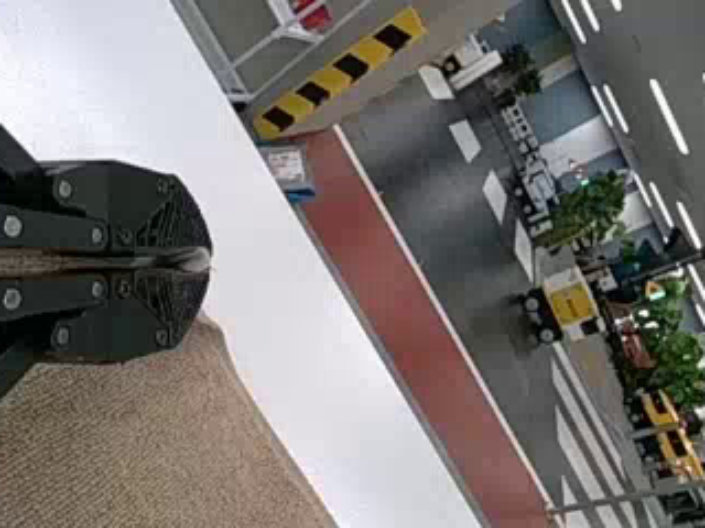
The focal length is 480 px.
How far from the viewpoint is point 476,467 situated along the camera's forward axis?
2594mm

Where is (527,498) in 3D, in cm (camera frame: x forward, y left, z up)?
(299.4, -111.9, -149.7)

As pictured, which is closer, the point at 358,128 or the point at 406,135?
the point at 358,128

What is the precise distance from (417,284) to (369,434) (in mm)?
2630

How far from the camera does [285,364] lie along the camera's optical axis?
0.316m

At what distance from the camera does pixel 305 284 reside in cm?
36.9

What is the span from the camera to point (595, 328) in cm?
492.1

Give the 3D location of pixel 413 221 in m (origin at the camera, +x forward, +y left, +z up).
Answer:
(3.412, -0.437, 0.309)

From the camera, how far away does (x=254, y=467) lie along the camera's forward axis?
0.854ft

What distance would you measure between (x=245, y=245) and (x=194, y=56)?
0.160 m

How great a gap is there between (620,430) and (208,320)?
8.246 meters

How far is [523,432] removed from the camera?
344.4cm

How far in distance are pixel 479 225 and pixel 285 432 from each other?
518.9cm

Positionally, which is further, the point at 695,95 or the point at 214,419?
the point at 695,95

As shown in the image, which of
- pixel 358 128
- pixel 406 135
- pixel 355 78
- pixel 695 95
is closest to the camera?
pixel 355 78

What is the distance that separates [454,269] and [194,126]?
3.553 metres

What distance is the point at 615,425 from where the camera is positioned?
6850mm

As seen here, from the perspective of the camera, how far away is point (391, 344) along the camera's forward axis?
91.91 inches

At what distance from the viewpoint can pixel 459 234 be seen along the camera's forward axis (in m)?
4.363

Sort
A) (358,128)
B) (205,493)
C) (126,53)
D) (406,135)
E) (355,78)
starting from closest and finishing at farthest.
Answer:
(205,493) → (126,53) → (355,78) → (358,128) → (406,135)

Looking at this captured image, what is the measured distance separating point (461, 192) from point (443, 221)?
1203 mm

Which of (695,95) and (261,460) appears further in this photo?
(695,95)

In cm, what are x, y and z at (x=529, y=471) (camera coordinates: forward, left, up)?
(321.1, -121.4, -142.4)
